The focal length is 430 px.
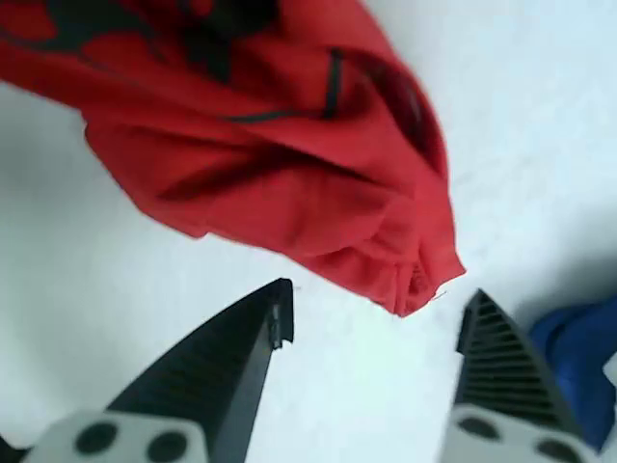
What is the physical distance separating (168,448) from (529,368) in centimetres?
7.2

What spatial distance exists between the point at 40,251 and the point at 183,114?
9.8 centimetres

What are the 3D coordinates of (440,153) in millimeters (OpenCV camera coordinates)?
(48, -31, 172)

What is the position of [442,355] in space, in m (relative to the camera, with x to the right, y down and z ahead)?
(0.062, 0.062, 0.219)

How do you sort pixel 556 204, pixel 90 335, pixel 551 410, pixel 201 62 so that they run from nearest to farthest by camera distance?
pixel 551 410 → pixel 201 62 → pixel 556 204 → pixel 90 335

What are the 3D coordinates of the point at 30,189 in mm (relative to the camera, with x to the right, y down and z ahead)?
(-123, -18, 186)

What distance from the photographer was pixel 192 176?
172mm

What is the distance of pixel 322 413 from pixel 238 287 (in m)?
0.09

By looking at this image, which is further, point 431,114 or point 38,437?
point 38,437

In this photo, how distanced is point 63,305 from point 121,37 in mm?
129

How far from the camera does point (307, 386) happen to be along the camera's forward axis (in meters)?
0.23

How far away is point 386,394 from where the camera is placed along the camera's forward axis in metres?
0.23

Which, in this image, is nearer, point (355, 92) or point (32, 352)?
point (355, 92)

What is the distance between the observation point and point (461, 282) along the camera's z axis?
0.20m

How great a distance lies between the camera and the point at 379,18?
16.0cm

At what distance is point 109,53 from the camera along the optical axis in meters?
0.15

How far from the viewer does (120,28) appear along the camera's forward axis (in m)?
0.15

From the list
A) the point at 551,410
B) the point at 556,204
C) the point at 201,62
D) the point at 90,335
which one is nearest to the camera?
the point at 551,410

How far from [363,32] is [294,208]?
0.07m

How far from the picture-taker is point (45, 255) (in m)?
0.20

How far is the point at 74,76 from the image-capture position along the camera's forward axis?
162mm

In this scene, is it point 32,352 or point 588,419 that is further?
point 32,352
